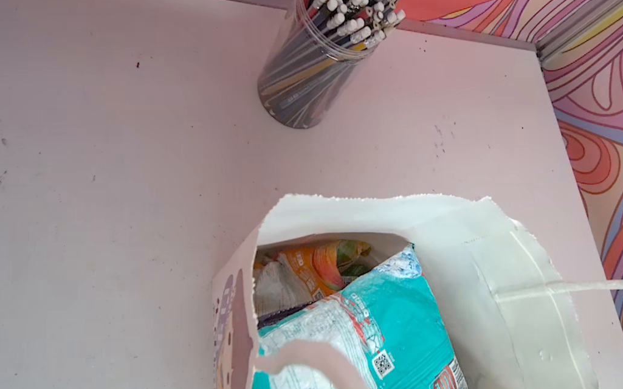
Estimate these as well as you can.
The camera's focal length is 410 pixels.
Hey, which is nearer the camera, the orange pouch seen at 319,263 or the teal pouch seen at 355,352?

the teal pouch

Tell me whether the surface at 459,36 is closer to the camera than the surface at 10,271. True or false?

false

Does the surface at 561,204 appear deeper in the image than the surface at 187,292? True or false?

true

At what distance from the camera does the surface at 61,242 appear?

392 millimeters

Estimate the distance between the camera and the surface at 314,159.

496 millimeters

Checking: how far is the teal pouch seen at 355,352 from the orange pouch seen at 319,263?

77 millimeters

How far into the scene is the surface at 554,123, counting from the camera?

688 millimeters

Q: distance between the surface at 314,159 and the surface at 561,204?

453 millimeters

